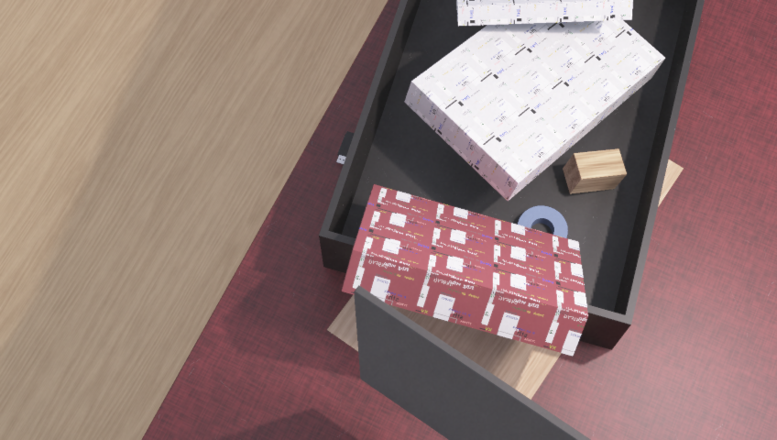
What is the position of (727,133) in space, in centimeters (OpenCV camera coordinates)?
(48.5, -12.4, 155.3)

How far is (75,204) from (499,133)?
49.16 inches

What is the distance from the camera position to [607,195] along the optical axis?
1513mm

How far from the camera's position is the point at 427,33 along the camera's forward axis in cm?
160.7

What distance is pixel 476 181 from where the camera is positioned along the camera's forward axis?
4.987ft

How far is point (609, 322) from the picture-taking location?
4.390 ft

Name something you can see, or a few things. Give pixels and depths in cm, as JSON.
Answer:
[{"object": "USB stick", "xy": [344, 148], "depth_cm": 153.2}]

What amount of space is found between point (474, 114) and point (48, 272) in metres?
1.23

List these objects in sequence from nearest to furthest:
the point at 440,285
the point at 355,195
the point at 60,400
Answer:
1. the point at 440,285
2. the point at 355,195
3. the point at 60,400

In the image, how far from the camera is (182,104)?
2.43 m

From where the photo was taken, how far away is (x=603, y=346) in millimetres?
1434

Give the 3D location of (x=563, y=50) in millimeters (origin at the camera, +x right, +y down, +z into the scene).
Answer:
(238, -229, 1474)

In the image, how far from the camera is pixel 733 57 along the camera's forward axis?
1.60 meters

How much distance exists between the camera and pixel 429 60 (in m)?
1.59

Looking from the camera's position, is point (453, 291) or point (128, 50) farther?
point (128, 50)

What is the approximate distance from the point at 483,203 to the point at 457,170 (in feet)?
0.20

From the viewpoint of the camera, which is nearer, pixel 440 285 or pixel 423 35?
pixel 440 285

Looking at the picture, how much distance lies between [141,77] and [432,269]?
1.39 meters
